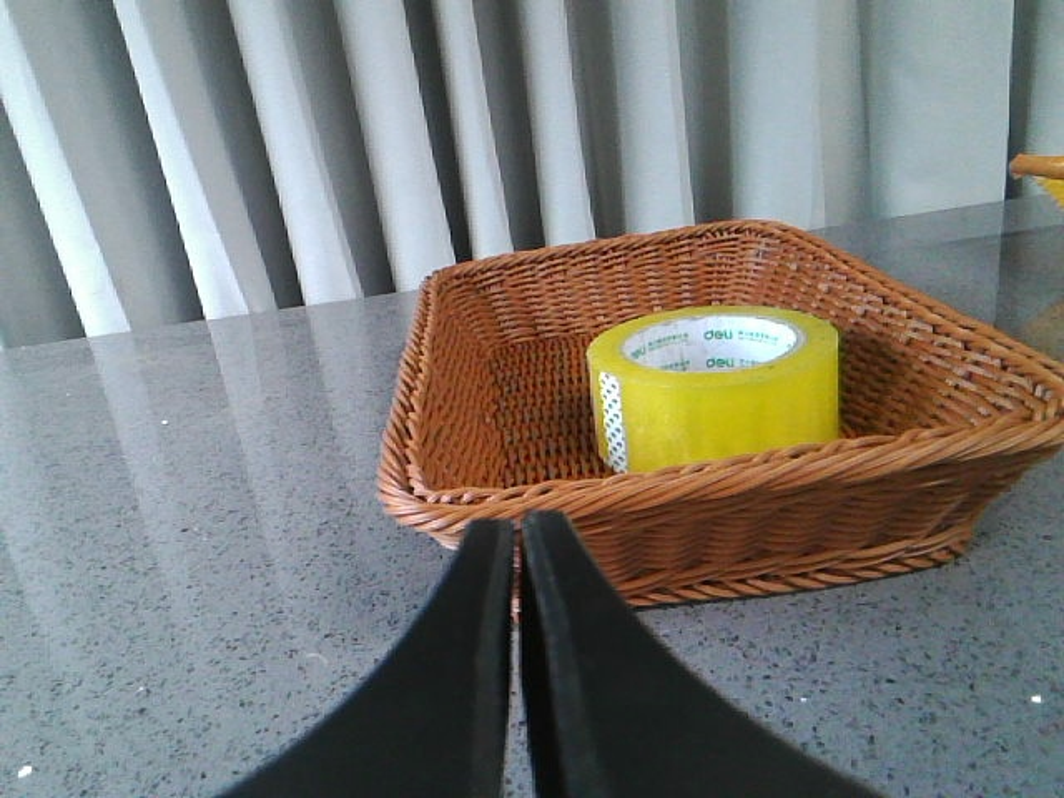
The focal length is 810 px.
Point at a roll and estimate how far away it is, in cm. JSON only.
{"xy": [722, 381], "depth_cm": 32.2}
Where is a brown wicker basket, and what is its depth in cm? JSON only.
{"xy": [951, 406], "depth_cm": 32.9}
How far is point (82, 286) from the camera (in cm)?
74.9
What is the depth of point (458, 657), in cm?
7.6
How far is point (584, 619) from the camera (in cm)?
8.2
